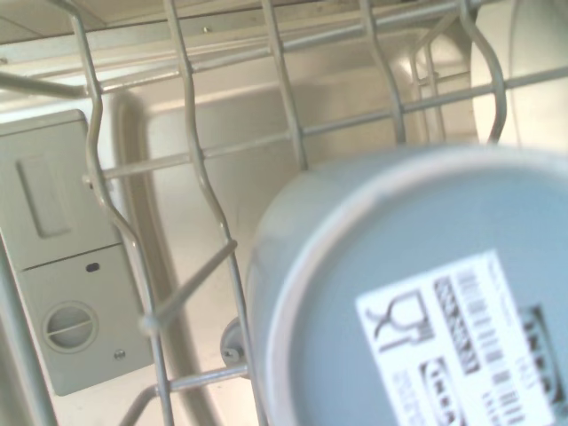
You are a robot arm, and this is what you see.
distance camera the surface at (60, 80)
~39.7 cm
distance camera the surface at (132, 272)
~41.4 cm
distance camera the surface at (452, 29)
~47.0 cm
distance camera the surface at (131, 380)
~41.8 cm
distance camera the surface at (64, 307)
~39.5 cm
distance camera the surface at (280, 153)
~46.6 cm
